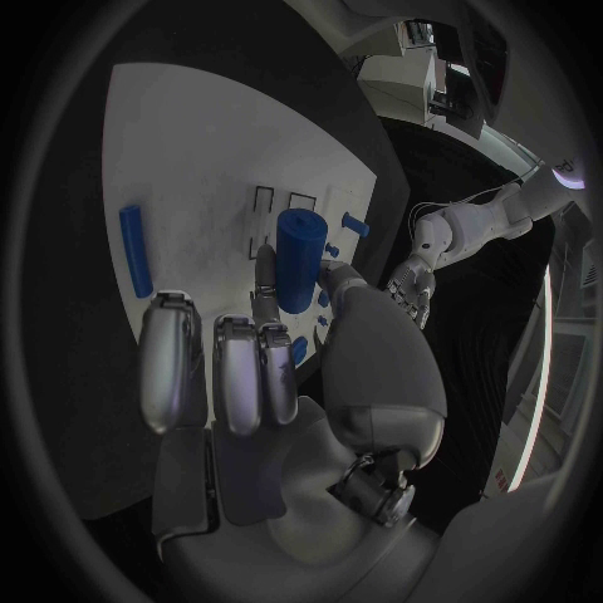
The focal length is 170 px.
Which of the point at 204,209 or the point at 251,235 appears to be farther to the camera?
the point at 251,235

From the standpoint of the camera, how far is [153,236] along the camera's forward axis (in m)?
0.092

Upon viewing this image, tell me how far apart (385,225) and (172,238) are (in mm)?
516

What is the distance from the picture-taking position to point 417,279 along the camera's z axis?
1.079 ft

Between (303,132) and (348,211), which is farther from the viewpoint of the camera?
(348,211)

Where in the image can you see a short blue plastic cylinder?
[298, 258]

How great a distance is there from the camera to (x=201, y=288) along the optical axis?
0.141 meters

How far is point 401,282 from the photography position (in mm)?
351

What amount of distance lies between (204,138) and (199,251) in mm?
72

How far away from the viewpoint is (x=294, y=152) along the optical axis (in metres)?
0.148

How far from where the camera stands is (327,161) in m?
0.183

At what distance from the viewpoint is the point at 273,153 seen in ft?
0.437

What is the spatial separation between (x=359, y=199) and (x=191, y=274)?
11.15 inches

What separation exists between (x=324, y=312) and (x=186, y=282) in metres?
0.288

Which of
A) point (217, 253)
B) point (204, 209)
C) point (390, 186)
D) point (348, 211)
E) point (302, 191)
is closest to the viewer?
point (204, 209)

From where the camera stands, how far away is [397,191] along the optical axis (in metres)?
0.427

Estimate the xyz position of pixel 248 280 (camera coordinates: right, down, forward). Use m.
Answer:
(-0.054, -0.018, 0.180)

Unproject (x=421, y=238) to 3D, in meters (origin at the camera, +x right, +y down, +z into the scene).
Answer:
(0.274, -0.111, 0.305)
